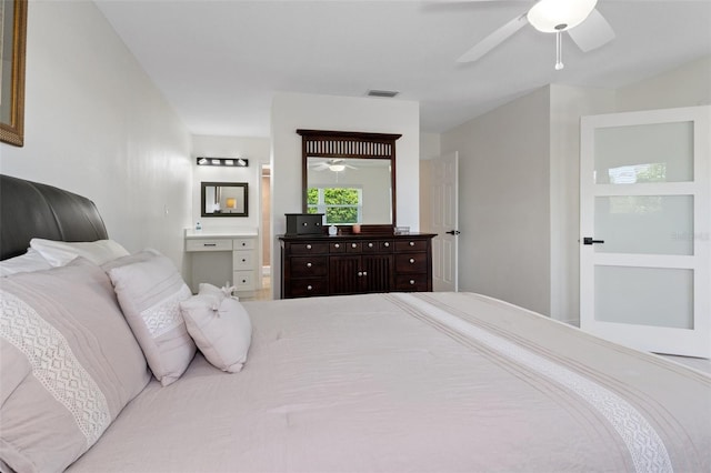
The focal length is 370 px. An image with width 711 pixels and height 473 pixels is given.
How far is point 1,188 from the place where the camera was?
3.69 feet

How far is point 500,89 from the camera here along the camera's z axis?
3.84 m

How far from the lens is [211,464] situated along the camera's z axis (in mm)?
642

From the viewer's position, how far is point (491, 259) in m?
4.68

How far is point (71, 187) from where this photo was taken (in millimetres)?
1936

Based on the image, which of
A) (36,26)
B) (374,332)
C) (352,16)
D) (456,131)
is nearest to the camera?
(374,332)

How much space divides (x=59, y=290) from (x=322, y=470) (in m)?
0.65

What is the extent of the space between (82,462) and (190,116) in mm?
4767

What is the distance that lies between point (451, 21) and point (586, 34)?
0.84 metres

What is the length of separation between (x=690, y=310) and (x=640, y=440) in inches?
125

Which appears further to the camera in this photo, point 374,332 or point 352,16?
point 352,16

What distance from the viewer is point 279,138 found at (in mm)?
3818

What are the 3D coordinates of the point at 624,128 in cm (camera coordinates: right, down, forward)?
(236, -95, 326)

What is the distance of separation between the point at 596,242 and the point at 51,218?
3.82 m

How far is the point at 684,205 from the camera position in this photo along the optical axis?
10.0ft

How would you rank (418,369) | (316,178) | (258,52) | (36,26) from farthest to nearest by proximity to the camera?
1. (316,178)
2. (258,52)
3. (36,26)
4. (418,369)

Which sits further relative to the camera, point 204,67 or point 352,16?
point 204,67

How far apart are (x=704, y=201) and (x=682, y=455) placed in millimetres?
3118

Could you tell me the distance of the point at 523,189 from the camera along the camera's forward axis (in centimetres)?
410

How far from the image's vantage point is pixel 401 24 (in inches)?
100

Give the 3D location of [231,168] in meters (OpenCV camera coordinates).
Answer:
(-1.95, -1.08, 5.85)

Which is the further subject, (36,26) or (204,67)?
(204,67)

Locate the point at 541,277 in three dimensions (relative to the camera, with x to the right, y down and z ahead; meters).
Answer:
(1.91, 0.42, 3.81)
